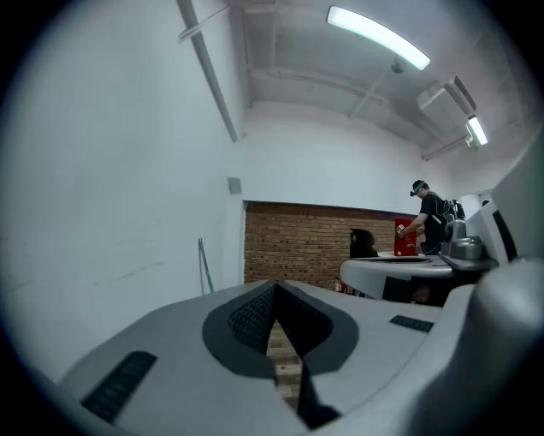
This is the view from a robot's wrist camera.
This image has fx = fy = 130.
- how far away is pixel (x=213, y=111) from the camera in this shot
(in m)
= 0.802
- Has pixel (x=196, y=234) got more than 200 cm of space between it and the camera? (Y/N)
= N
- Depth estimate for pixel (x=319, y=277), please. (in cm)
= 165.2
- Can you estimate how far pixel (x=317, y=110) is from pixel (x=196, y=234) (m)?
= 2.391
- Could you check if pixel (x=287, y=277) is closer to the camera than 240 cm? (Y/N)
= Y
